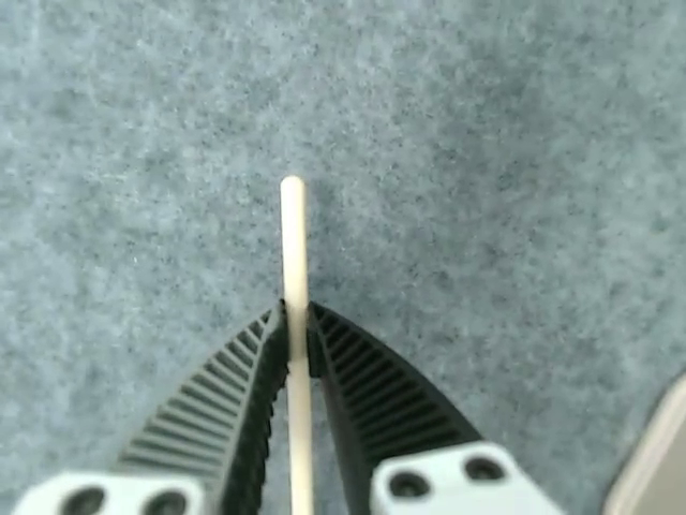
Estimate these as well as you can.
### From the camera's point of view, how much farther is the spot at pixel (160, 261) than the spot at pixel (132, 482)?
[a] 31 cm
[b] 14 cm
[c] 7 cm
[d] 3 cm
c

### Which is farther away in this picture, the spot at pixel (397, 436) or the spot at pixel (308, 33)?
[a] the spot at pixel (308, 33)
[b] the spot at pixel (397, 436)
a

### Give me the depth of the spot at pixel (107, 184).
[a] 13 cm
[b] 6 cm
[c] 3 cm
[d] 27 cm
a

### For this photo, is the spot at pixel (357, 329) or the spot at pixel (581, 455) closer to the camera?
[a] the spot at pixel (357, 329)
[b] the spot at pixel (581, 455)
a

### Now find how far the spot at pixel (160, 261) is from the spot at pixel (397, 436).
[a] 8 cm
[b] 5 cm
a

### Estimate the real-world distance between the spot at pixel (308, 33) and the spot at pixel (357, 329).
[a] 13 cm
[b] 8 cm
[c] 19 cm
b

